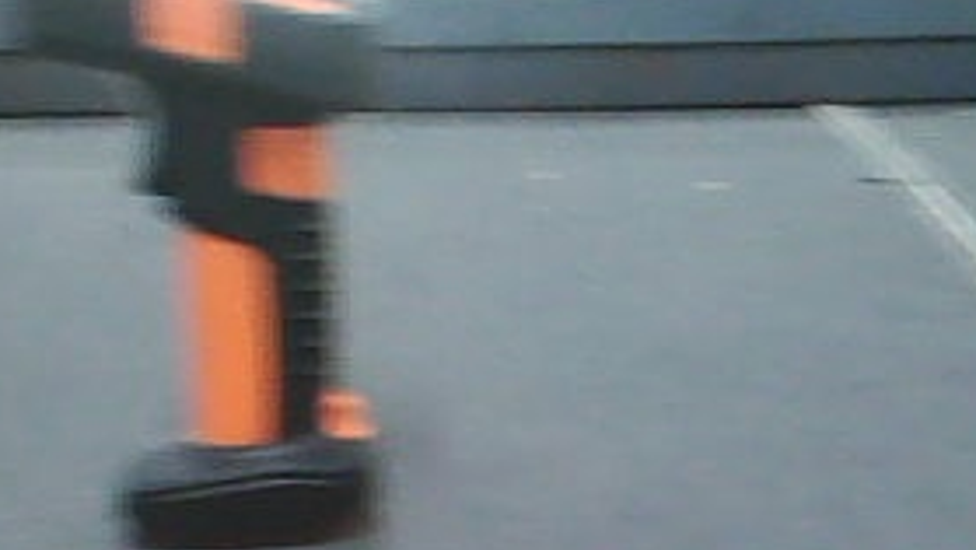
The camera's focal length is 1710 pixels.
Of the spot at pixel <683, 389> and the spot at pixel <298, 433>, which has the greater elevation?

The spot at pixel <298, 433>

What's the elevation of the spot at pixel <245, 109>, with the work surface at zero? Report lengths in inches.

5.4 inches

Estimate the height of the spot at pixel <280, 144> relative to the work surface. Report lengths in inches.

4.9 inches

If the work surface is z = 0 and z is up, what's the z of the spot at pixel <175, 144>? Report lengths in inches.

5.0 inches

